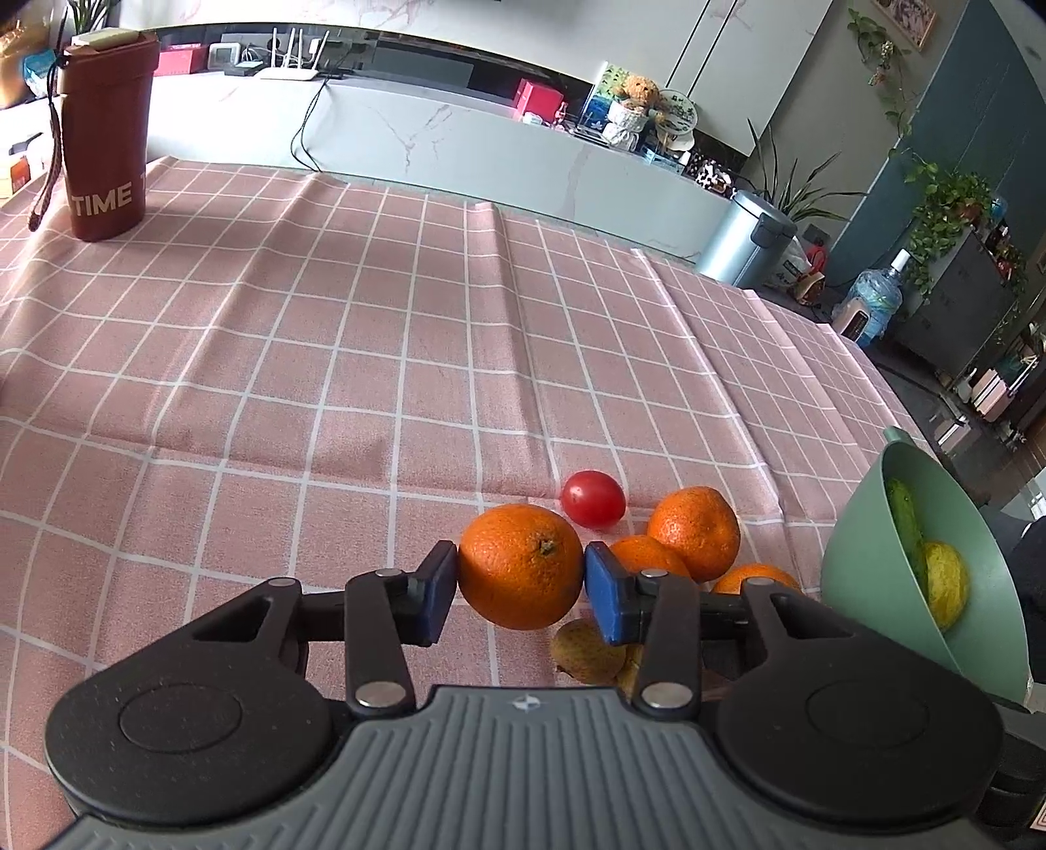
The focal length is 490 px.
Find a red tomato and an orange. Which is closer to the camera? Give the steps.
Red tomato: pixel (592, 499), depth ≈ 21.2 cm
Orange: pixel (522, 566), depth ≈ 13.4 cm
Depths: 13.4 < 21.2
Closer: orange
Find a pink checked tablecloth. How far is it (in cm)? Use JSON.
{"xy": [327, 327], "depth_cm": 25.5}
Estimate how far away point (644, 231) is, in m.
1.65
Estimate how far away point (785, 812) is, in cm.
3.7
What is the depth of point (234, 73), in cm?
101.4
